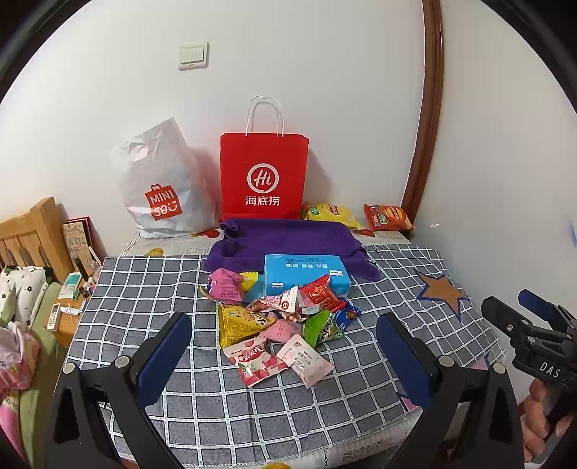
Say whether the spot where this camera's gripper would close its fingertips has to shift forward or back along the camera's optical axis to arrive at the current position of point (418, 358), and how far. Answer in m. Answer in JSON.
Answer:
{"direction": "back", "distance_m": 0.065}

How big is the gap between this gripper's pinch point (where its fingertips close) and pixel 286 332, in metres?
0.217

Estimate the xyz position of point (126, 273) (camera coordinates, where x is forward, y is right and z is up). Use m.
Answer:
(0.410, -0.360, -0.052)

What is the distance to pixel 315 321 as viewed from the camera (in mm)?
313

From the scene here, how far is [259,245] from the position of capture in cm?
56.7

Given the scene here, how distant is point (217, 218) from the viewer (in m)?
0.643

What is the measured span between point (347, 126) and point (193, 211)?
0.537 metres

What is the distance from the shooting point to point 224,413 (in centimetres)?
22.4

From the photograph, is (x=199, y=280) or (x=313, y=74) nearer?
(x=199, y=280)

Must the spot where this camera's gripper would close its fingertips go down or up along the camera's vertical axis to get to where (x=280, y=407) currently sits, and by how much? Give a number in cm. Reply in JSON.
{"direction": "down", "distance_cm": 17.3}

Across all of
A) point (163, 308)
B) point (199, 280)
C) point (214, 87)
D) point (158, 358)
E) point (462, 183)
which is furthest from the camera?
point (462, 183)

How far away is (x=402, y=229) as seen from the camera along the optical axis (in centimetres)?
73.8

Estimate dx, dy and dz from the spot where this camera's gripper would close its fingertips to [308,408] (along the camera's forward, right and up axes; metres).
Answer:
(0.111, 0.032, -0.176)

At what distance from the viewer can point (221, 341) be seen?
12.17 inches

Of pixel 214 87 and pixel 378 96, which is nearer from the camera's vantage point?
pixel 214 87

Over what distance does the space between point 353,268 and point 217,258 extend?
0.299 m

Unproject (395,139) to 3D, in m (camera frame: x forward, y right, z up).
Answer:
(0.654, 0.398, 0.400)

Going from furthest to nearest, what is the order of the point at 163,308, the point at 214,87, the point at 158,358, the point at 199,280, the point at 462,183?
1. the point at 462,183
2. the point at 214,87
3. the point at 199,280
4. the point at 163,308
5. the point at 158,358

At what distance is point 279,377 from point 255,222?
1.438ft

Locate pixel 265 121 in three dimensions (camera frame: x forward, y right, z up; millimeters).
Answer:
(572, -56, 381)

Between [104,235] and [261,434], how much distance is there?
869mm

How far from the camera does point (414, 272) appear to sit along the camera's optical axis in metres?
0.515

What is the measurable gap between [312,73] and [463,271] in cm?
77.5

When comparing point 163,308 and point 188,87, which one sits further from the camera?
point 188,87

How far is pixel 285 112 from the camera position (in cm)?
56.6

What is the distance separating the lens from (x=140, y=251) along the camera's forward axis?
1.640 feet

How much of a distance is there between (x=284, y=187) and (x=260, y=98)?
282 mm
